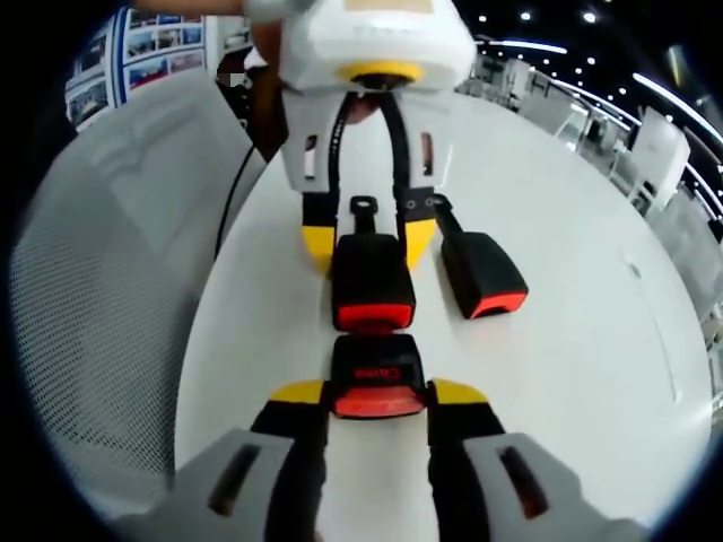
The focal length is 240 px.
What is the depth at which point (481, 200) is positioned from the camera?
0.866 ft

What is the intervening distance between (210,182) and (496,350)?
31.0 centimetres

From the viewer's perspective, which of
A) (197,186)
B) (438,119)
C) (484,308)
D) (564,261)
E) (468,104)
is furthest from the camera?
(468,104)

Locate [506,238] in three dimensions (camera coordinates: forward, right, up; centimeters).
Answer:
(22.1, 14.5, 3.9)

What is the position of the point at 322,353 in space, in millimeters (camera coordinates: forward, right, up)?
(143, -30, -49)

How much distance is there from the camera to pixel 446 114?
107 mm

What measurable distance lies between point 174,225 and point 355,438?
8.64 inches

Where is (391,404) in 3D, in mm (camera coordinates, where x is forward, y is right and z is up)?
(106, 11, -64)

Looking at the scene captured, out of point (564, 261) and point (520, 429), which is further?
point (564, 261)

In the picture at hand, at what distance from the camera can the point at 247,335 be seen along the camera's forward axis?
14.6 cm

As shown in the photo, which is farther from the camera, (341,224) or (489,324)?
(341,224)

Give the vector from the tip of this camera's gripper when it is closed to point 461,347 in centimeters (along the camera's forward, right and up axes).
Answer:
(2.3, 5.8, 1.4)

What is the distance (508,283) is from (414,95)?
0.133m

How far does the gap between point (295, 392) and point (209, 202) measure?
0.723 feet

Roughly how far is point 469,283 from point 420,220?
0.175 ft

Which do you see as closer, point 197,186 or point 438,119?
point 438,119

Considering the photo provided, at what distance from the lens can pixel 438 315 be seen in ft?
0.535

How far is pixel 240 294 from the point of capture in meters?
0.166

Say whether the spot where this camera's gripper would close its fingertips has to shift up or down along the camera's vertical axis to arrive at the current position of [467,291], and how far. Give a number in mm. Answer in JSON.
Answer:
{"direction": "up", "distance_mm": 51}

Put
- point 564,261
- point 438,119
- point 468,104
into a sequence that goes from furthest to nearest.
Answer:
point 468,104, point 564,261, point 438,119

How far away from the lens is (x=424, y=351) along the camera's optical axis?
0.480 feet

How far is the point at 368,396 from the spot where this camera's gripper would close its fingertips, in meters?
0.020

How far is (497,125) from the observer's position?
1.968 feet

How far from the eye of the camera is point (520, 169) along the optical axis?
1.163ft

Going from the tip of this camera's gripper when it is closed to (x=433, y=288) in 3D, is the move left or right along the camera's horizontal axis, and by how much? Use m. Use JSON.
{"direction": "right", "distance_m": 0.044}

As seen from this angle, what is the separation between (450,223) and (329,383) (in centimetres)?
18.1

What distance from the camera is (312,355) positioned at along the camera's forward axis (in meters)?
0.142
